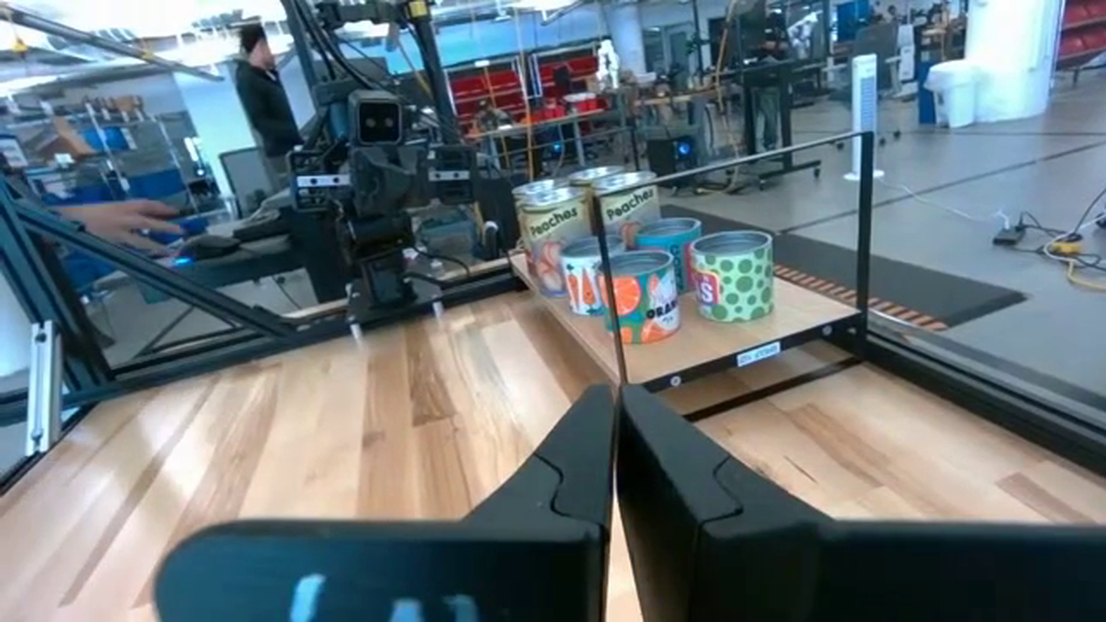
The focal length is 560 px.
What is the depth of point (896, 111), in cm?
522.6
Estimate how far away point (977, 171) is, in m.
3.957
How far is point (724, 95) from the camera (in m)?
4.559
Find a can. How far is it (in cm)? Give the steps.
Location: (731, 256)
Edges: (695, 276), (773, 276)
Size in the image = 773 − 695 = 78 px
Actual size ≈ 6.1 cm
Depth = focal length × actual size ÷ size in the image = 560 × 6.1 ÷ 78 = 43.8 cm
